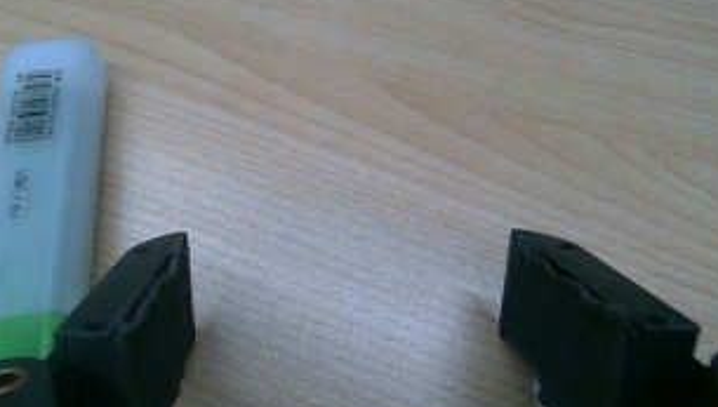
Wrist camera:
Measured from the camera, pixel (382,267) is 11.4cm away.
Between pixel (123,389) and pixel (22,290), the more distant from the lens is pixel (22,290).
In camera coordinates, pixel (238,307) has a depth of 10.6cm.
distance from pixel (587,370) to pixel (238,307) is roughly 6.6cm
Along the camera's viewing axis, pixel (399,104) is 14.2cm out.
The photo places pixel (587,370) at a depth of 7.0cm.
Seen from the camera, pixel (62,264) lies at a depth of 9.2cm.
